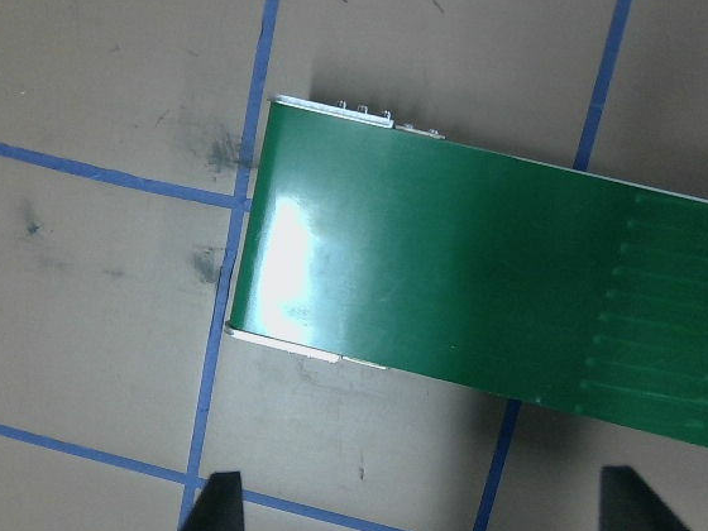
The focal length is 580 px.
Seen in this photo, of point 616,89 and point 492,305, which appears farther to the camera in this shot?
point 616,89

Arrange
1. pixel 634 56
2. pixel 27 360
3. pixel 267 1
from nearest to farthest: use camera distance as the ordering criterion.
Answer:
pixel 634 56, pixel 267 1, pixel 27 360

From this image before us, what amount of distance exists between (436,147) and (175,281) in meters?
0.24

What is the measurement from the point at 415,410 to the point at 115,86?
0.34 m

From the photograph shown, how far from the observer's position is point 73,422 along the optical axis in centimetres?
50.2

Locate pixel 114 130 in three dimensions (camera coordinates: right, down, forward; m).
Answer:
(-0.185, -0.104, 0.459)

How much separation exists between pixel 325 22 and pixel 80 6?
0.19m

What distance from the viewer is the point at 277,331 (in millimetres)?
390

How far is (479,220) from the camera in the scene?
14.25 inches

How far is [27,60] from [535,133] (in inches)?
15.39

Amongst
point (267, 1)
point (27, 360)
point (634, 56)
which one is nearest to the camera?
point (634, 56)

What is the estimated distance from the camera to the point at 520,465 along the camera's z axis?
45.4 centimetres

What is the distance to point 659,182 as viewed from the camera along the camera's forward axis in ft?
1.34

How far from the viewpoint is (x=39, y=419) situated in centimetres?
50.6

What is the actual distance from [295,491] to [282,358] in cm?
11.4

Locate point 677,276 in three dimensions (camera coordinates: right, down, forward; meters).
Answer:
(0.197, 0.007, 0.349)

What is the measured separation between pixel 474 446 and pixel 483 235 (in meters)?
0.19

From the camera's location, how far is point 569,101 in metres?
0.41

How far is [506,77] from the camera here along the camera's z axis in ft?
1.35

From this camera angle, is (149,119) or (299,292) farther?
(149,119)

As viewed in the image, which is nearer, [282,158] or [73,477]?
[282,158]

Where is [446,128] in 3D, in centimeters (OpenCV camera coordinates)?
(6.8, -10.0, 42.4)

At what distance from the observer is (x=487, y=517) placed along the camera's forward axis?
46.5 centimetres
